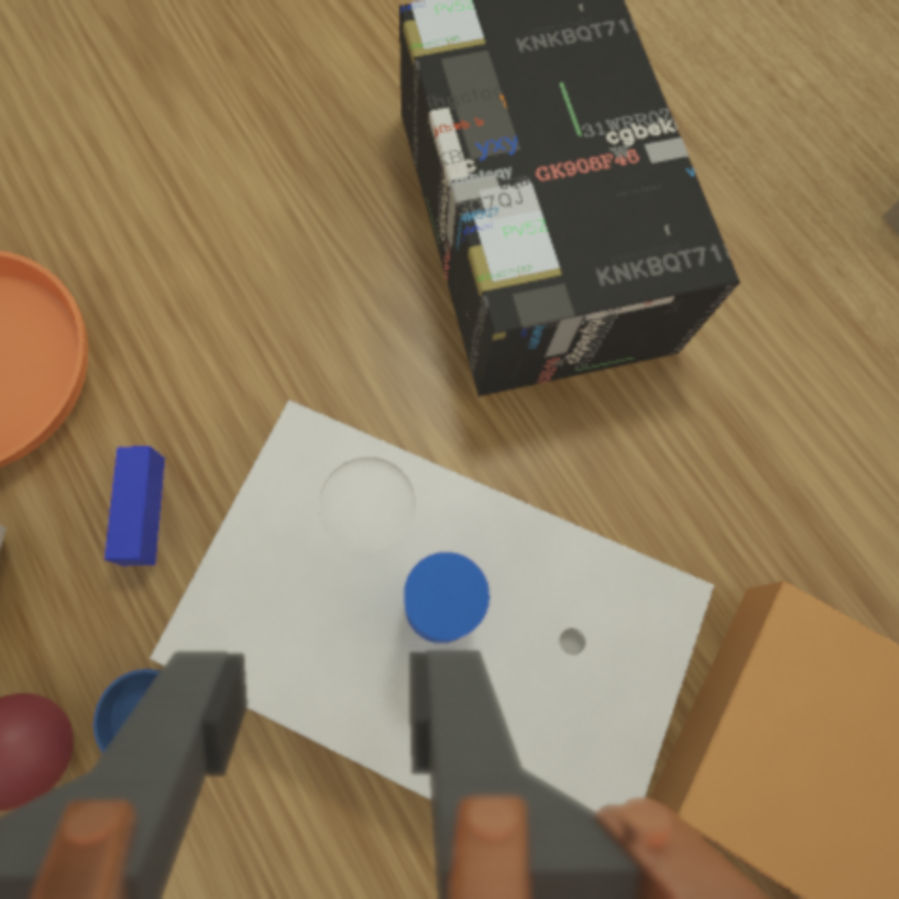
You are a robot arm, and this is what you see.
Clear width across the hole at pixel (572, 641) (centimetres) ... 1.1
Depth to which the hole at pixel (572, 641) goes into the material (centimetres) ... 0.7
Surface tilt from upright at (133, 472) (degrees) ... 90
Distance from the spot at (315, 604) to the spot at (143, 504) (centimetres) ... 9.1
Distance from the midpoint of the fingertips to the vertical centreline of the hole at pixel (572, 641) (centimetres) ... 7.6
